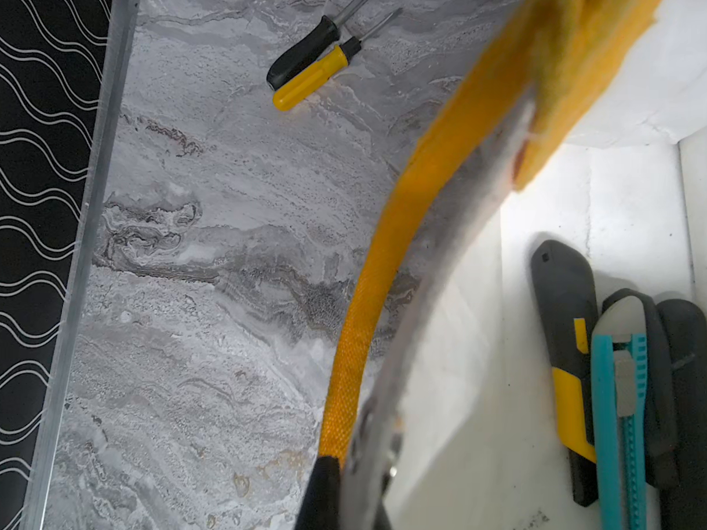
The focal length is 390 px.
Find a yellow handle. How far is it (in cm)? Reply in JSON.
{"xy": [317, 73], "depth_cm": 34.6}
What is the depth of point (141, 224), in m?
0.372
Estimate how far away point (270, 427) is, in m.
0.301
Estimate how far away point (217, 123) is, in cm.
37.5
